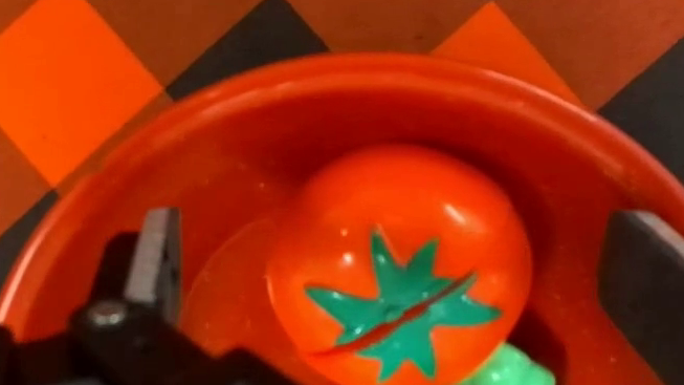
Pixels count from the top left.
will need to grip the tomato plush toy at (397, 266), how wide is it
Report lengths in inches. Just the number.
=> 2.2
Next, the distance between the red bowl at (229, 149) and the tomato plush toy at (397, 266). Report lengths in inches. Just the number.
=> 1.7
